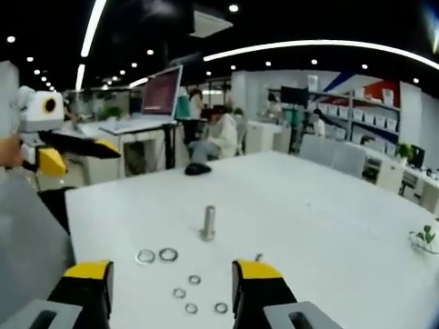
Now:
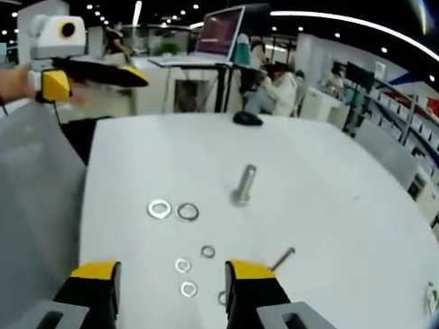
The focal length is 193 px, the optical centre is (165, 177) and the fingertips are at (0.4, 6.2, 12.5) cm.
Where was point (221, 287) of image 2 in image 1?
[217, 299]
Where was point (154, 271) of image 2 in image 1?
[154, 303]
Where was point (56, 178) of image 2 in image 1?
[44, 246]
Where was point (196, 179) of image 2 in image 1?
[167, 228]
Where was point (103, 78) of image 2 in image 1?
[81, 151]
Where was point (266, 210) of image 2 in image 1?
[233, 239]
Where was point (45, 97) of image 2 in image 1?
[39, 172]
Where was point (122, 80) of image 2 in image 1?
[98, 152]
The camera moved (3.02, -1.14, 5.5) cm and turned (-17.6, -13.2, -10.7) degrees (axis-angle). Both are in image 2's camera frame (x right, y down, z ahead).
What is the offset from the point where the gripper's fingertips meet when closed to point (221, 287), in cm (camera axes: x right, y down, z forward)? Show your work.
In image 1: (217, 299)
Lens distortion: too large to triangulate
Depth ≈ 18.4 cm
Right of the camera ≈ 6.2 cm
Down from the camera ≈ 12.3 cm
From the fingertips = (right, down, depth) − fingertips = (6.2, 12.3, 18.4) − (0.4, 6.2, 12.5) = (5.8, 6.1, 5.9) cm
Between the fingers? no
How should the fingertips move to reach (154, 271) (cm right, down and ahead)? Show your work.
In image 1: (154, 303)
Lens distortion: too large to triangulate
Depth ≈ 20.1 cm
Right of the camera ≈ -1.2 cm
Down from the camera ≈ 10.6 cm
From the fingertips = (right, down, depth) − fingertips = (-1.2, 10.6, 20.1) − (0.4, 6.2, 12.5) = (-1.6, 4.4, 7.6) cm
Between the fingers? no
